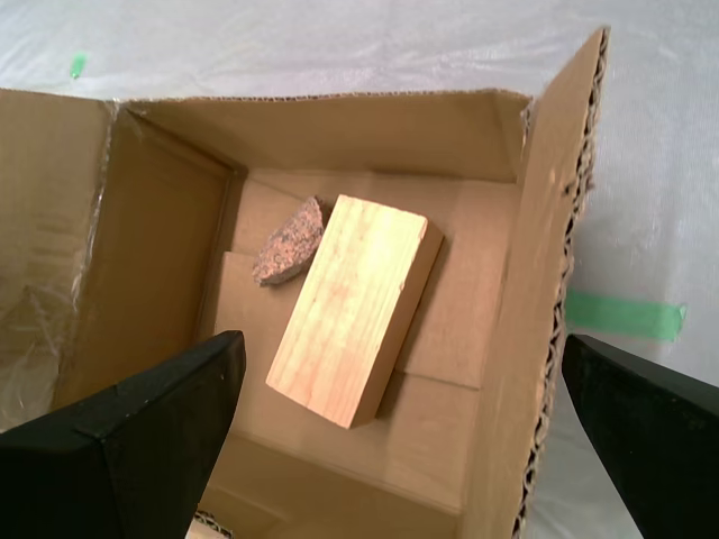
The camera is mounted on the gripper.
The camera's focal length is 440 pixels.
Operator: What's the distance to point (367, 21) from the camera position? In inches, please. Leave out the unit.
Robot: 12.6
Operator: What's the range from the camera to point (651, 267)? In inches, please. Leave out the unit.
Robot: 9.0
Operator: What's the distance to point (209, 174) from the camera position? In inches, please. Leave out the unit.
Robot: 12.9
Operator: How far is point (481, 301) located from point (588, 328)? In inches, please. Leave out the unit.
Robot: 2.3
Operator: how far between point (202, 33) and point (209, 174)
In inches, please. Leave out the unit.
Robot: 6.1
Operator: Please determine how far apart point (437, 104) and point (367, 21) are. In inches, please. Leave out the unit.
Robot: 7.1
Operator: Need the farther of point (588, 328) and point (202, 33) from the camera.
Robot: point (202, 33)
